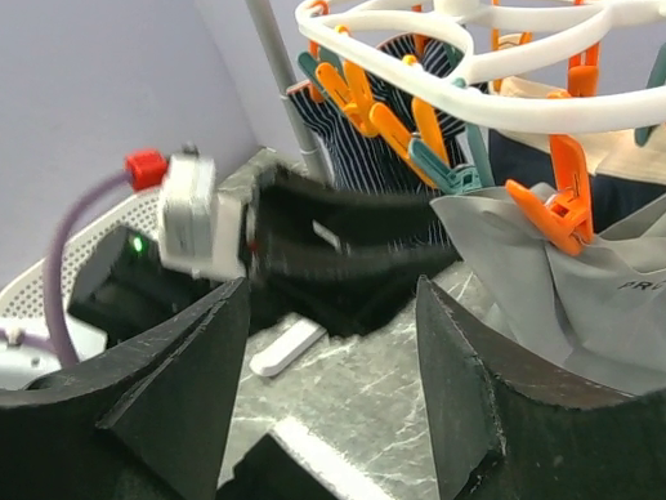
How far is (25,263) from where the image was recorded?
0.844 metres

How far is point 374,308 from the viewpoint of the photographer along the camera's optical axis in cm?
29.9

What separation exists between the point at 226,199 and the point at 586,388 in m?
0.245

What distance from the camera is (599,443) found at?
4.6 centimetres

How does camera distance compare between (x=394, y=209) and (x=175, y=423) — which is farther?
(x=394, y=209)

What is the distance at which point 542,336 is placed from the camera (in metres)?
0.257

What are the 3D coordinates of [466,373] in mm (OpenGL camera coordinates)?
(22, -20, -84)

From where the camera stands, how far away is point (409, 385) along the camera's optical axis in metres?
0.614

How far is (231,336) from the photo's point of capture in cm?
12.9

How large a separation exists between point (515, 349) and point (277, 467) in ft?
1.825

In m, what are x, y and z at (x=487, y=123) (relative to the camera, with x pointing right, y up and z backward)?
(0.056, 0.046, -0.179)

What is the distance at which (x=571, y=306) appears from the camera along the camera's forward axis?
238 mm

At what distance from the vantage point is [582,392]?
69mm

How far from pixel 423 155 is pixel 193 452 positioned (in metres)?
0.168

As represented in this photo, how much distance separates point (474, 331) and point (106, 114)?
88.3 cm

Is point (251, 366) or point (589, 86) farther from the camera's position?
point (251, 366)

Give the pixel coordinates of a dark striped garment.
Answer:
(378, 141)
